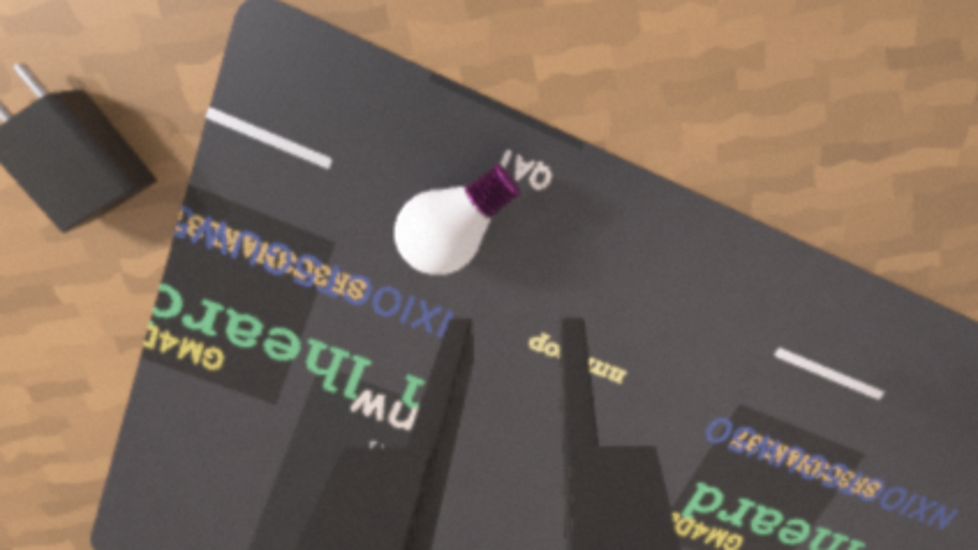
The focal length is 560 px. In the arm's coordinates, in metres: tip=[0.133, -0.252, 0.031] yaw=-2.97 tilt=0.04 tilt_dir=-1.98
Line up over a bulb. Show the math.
Bulb: pixel (452, 220)
Spot straight below the gripper: (524, 237)
Offset right in the picture ~ -0.027 m
Offset up in the picture ~ 0.018 m
Picture right, in the arm's axes = (cos(yaw), sin(yaw)) = (cos(-2.97), sin(-2.97)) = (-0.985, -0.171)
Picture up, in the arm's axes = (-sin(yaw), cos(yaw)) = (0.171, -0.985)
Move = offset right * picture right + offset up * picture up = -0.027 * (-0.985, -0.171) + 0.018 * (0.171, -0.985) = (0.030, -0.013) m
Goal = tip + move = (0.133, -0.252) + (0.030, -0.013) = (0.163, -0.265) m
Distance to move = sqrt(0.030**2 + (-0.013)**2) = 0.033 m
Lined up already (within 0.02 m)? 0.033 >= 0.02, so no
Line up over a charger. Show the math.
Charger: pixel (65, 153)
Spot straight below the gripper: (524, 237)
Offset right in the picture ~ -0.178 m
Offset up in the picture ~ 0.042 m
Picture right, in the arm's axes = (cos(yaw), sin(yaw)) = (cos(-2.97), sin(-2.97)) = (-0.985, -0.171)
Picture up, in the arm's axes = (-sin(yaw), cos(yaw)) = (0.171, -0.985)
Move = offset right * picture right + offset up * picture up = -0.178 * (-0.985, -0.171) + 0.042 * (0.171, -0.985) = (0.183, -0.011) m
Goal = tip + move = (0.133, -0.252) + (0.183, -0.011) = (0.316, -0.263) m
Distance to move = sqrt(0.183**2 + (-0.011)**2) = 0.183 m
Lined up already (within 0.02 m)? 0.183 >= 0.02, so no
